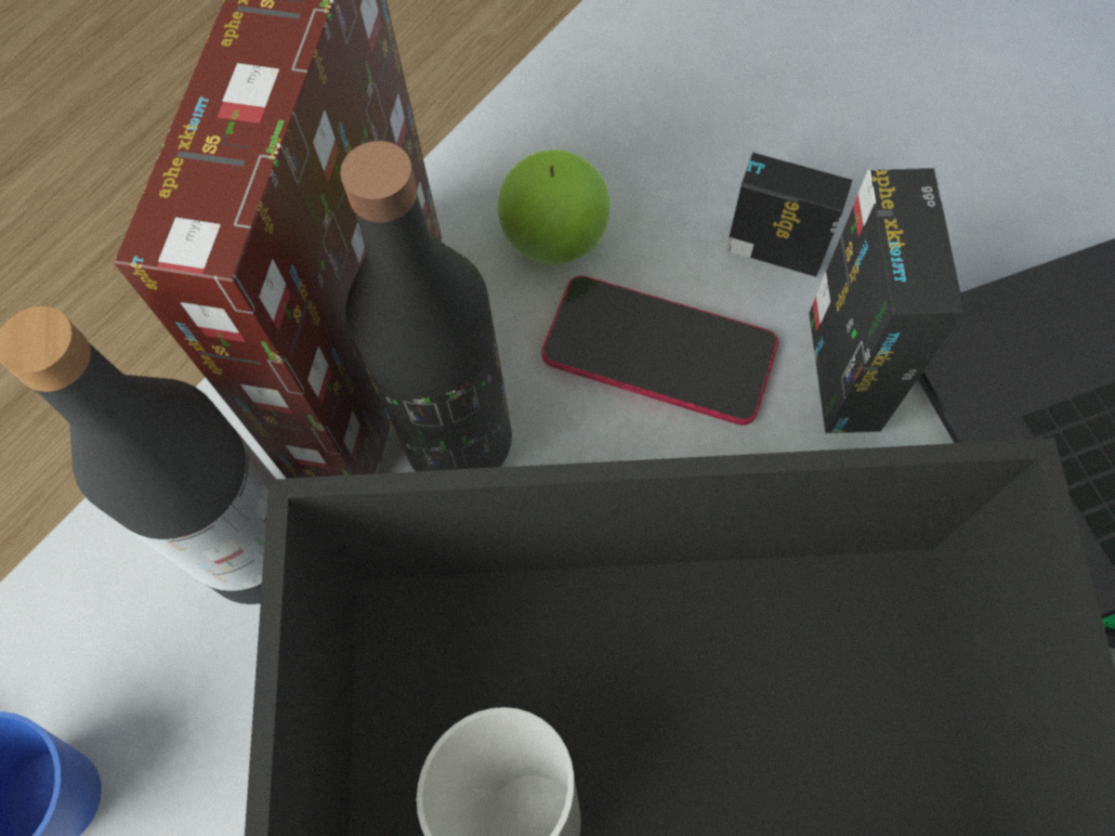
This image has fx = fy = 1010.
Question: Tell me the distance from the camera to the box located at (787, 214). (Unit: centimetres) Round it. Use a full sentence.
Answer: The camera is separated from the box located at (787, 214) by 69 cm.

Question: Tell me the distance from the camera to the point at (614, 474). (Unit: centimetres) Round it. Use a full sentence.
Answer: The camera is separated from the point at (614, 474) by 51 cm.

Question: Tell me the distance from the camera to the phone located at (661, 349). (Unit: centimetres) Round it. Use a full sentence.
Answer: The camera is separated from the phone located at (661, 349) by 72 cm.

